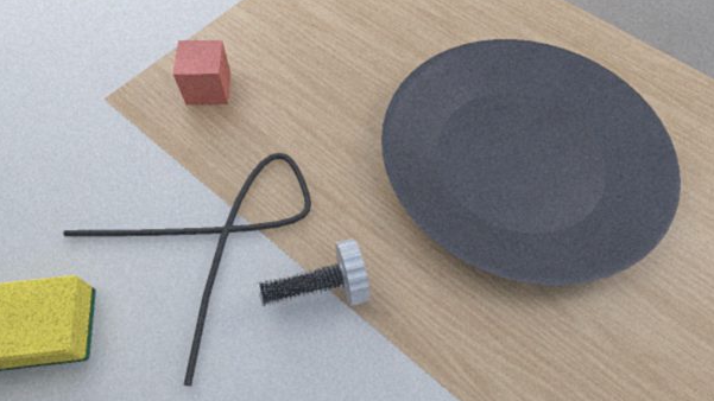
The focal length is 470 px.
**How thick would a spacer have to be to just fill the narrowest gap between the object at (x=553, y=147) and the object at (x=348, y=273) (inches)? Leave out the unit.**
2.0

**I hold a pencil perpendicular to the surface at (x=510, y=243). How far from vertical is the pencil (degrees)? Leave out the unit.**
19

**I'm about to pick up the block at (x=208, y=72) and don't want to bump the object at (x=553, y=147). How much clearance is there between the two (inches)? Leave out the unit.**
5.8

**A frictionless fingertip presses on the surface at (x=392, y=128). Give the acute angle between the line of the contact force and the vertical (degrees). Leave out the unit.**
23

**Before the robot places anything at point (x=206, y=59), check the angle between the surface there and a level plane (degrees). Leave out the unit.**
0

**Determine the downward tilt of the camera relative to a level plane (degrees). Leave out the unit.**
61

